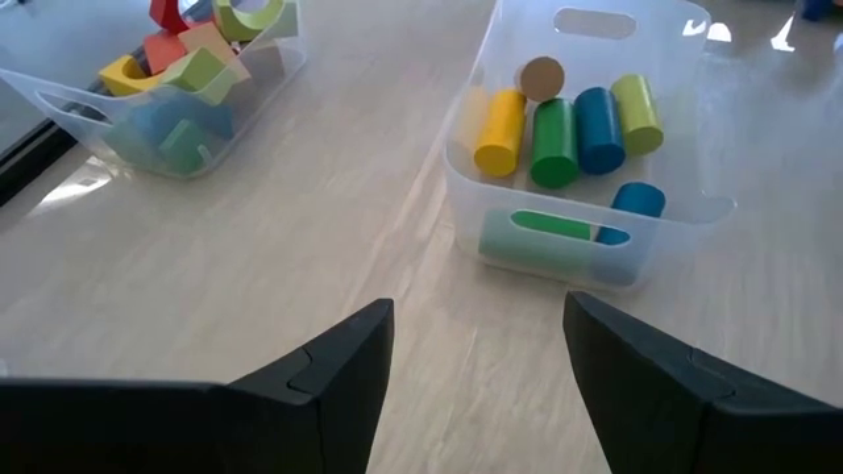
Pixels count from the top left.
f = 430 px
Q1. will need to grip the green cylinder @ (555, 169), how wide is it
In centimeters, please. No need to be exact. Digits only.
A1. 3

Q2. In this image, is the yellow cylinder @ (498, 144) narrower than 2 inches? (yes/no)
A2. yes

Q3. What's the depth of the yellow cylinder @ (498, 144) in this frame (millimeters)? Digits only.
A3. 282

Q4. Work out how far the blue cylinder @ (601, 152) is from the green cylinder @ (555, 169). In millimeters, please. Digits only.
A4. 35

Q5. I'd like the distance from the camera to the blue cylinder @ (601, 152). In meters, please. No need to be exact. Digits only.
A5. 0.28

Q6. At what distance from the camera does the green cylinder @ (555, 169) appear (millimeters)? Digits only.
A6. 277

